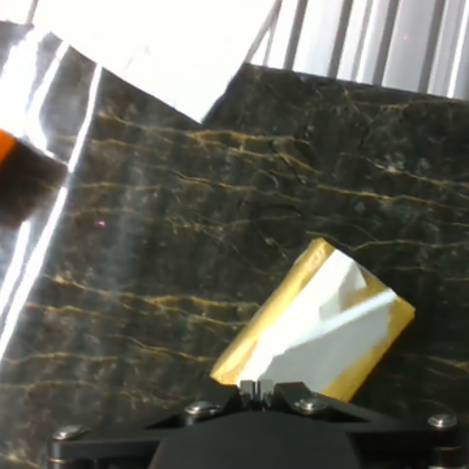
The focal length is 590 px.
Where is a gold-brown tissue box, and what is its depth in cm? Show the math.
Location: (322, 331)
Edges: (265, 304), (363, 382)
Size in the image = √((363 - 265)² + (382 - 304)²) = 125 px
Physical size ≈ 8.9 cm
Distance = focal length × physical size / size in the image = 590 × 8.9 / 125 = 42.0 cm
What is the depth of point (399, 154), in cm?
49.8
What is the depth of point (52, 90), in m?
0.52
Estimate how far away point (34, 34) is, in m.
0.52
